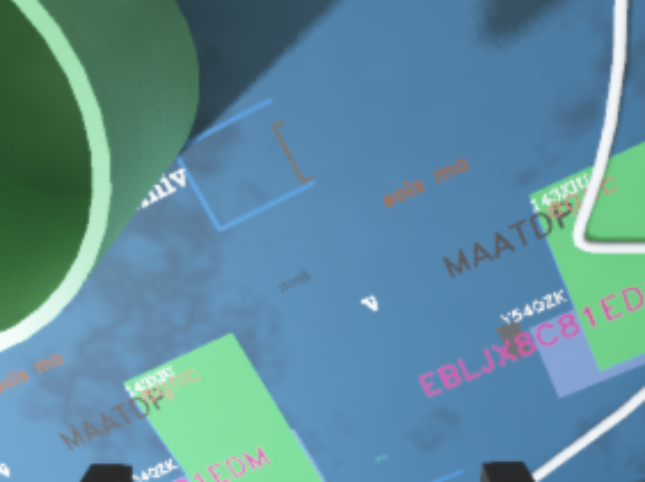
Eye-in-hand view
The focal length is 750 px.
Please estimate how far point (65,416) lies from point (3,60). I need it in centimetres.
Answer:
12.5 centimetres
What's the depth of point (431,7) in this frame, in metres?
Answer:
0.226 metres
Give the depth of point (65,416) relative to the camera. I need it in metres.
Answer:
0.269 metres
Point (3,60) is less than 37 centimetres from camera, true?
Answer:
Yes
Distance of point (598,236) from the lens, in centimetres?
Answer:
24.9 centimetres
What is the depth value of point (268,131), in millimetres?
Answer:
237 millimetres
